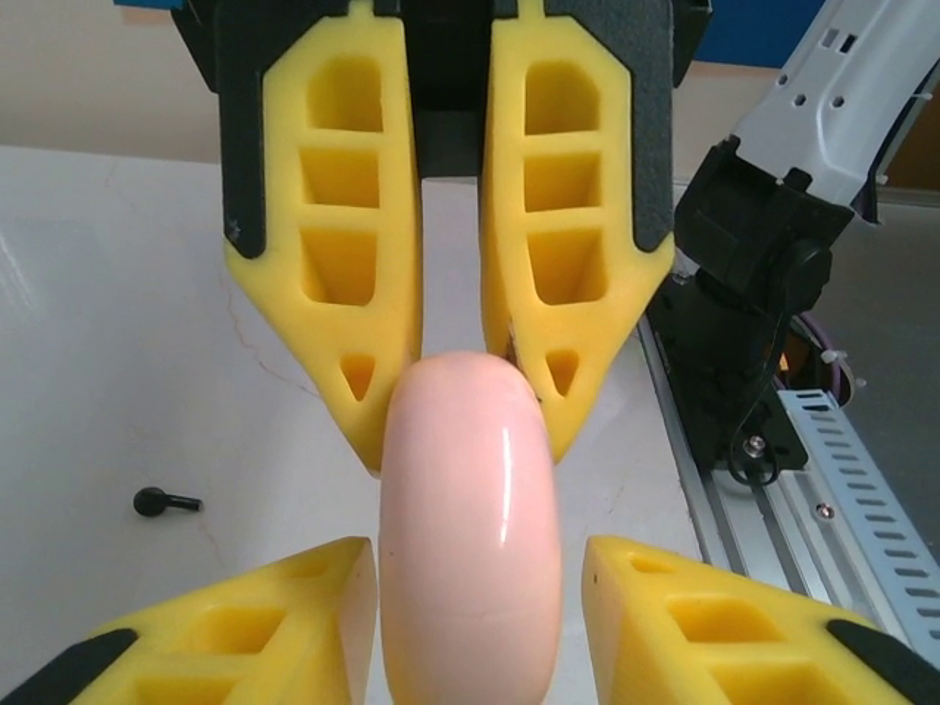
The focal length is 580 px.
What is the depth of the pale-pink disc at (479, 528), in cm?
6.8
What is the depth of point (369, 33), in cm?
8.0
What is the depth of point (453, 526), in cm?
6.4
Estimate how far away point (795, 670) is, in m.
0.056
